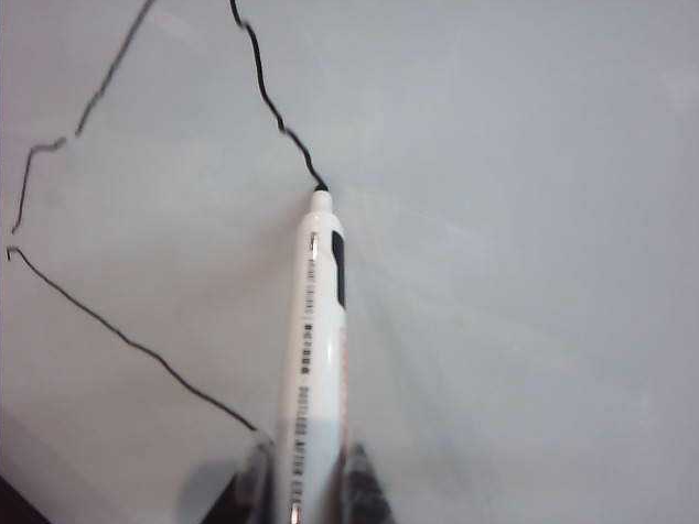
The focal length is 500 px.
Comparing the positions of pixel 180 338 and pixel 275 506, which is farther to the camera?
pixel 180 338

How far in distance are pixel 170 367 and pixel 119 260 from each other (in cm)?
5.8

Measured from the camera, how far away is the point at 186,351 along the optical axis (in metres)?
0.24

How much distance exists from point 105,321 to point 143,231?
58 mm

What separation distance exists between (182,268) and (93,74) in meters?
0.09

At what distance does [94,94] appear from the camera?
0.736ft

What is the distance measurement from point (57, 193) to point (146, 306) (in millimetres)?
71

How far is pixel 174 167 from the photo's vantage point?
219 mm

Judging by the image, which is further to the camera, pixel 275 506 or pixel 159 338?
pixel 159 338

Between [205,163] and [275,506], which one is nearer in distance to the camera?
[275,506]

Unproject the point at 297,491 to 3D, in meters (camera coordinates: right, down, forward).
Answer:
(-0.008, 0.037, 0.081)

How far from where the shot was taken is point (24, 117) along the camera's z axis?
24.4 centimetres

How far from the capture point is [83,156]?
23.6 cm

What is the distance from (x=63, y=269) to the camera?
26.1cm

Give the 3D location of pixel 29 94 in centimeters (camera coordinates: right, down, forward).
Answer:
(-15.1, -7.9, 23.9)

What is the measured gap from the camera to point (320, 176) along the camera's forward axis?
0.654 ft

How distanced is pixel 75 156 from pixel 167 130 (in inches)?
2.17

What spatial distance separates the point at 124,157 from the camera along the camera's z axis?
22.8 cm

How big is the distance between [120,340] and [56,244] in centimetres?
5.9

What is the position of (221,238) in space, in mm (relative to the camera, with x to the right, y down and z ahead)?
(-56, -10, 220)

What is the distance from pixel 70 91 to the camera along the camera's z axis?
229 mm
